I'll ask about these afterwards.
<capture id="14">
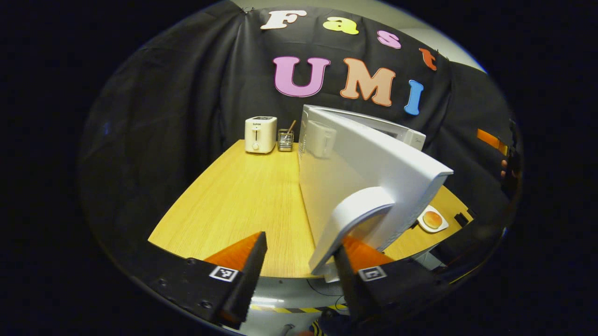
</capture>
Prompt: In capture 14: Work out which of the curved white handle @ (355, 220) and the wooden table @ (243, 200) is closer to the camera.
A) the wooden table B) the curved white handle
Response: B

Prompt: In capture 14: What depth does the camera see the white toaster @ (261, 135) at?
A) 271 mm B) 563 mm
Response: B

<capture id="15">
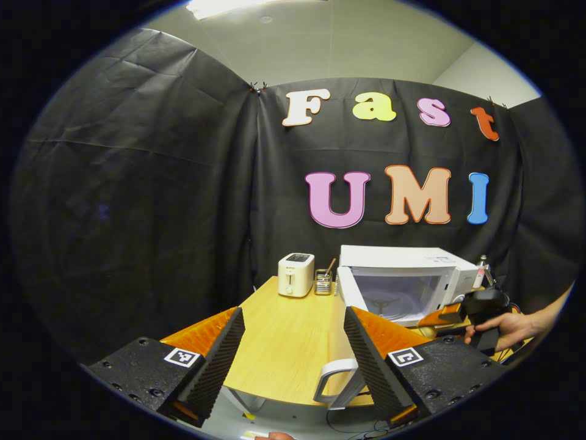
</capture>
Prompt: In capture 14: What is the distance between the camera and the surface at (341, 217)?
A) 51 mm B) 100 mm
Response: B

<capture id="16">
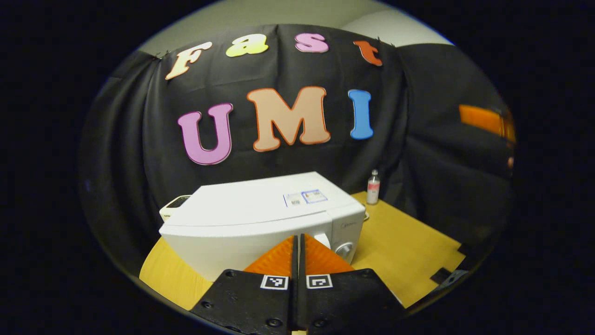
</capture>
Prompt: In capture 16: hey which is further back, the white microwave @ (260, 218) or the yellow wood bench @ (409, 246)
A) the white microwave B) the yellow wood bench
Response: B

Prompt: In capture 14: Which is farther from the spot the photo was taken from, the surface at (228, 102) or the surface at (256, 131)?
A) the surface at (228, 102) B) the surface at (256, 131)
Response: A

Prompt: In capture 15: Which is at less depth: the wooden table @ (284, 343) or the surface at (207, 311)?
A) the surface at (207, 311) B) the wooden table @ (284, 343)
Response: B

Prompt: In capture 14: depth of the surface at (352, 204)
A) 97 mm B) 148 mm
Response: A

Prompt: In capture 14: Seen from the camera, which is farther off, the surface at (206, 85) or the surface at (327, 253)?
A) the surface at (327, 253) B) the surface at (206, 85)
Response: B

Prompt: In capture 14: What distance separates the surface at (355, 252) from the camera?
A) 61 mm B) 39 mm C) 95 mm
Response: C

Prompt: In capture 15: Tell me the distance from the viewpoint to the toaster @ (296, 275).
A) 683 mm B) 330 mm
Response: A

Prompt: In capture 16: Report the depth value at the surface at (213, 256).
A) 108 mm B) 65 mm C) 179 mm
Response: C

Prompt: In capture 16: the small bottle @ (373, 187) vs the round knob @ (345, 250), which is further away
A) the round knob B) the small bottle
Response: B

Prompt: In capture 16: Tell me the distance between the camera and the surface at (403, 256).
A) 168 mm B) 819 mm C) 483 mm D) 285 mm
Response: D

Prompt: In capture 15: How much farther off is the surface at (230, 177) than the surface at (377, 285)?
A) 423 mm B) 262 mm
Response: B

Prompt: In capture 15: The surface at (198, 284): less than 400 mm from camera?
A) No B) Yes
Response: A

